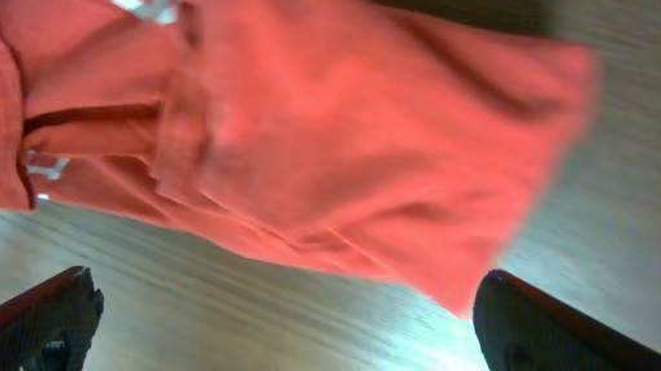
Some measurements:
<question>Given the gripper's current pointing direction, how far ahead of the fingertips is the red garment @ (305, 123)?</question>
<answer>8.8 cm.</answer>
